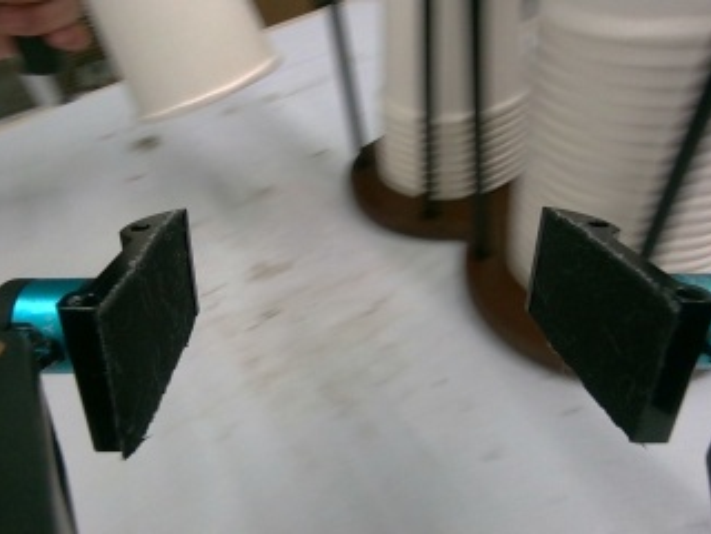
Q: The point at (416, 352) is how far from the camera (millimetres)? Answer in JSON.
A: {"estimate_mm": 193}
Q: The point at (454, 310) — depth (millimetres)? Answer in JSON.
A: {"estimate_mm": 207}
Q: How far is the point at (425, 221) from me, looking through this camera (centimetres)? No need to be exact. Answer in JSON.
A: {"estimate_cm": 24}
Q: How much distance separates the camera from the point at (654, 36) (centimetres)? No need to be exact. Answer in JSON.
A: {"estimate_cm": 12}
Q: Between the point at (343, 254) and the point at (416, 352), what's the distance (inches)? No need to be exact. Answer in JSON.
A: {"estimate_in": 3}
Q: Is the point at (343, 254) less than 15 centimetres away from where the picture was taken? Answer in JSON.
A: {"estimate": false}
